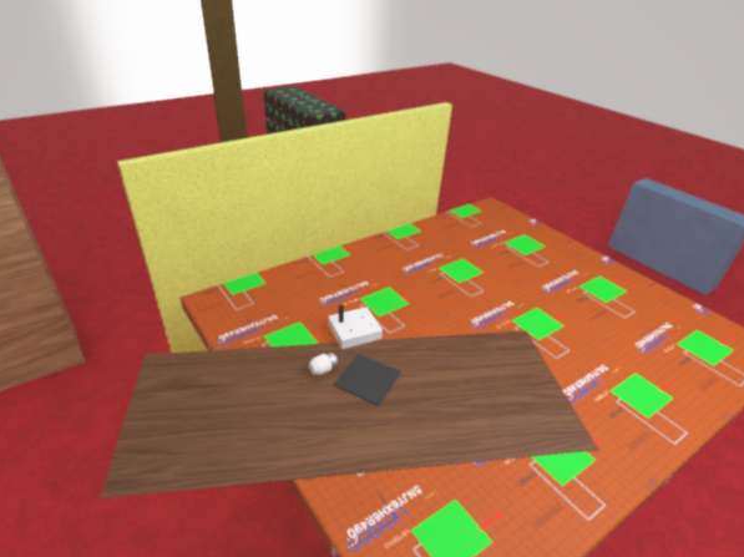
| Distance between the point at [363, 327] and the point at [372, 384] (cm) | 10.4 |
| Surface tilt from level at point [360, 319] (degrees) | 0 |
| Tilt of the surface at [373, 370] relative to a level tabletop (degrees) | 0 |
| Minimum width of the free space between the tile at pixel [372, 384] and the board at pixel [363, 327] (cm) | 2.0 |
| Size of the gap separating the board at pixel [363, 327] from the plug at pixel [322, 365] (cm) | 3.0 |
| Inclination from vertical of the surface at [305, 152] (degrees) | 0 |
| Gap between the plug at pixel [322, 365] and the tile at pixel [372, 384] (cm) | 1.4 |
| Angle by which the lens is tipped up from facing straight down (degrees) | 55 |
